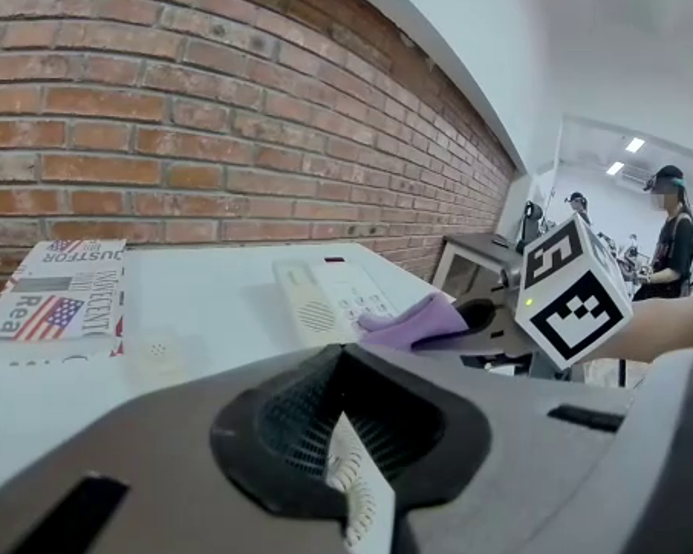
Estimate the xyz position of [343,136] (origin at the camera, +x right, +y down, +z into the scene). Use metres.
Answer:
(-0.006, -0.375, 0.548)

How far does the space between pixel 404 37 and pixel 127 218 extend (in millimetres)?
910

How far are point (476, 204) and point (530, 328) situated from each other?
62.80 inches

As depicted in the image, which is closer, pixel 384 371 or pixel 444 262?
pixel 384 371

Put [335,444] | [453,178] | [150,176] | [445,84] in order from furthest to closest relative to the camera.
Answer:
[453,178], [445,84], [150,176], [335,444]

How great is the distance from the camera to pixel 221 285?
36.5cm

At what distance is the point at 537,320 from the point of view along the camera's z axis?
134 mm

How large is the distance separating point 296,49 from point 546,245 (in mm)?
583

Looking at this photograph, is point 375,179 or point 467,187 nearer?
point 375,179

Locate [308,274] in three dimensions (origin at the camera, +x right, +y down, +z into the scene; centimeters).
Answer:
(-5.7, -0.3, 34.3)

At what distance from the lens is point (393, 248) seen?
958 millimetres

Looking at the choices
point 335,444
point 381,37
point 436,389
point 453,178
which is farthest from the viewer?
point 453,178

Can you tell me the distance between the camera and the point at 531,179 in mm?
1854

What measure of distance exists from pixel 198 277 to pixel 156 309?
0.106 meters

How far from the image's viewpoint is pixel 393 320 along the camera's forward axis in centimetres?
25.6

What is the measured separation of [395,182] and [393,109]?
25.6 cm

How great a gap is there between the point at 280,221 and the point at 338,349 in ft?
1.660

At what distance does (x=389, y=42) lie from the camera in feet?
1.530

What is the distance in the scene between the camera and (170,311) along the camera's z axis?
0.903 ft

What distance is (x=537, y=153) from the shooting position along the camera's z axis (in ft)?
5.241

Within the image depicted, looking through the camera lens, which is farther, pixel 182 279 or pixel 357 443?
pixel 182 279

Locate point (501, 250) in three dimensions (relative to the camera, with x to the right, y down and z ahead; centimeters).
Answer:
(97.2, -13.8, 130.8)

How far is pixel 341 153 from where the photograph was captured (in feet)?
1.883
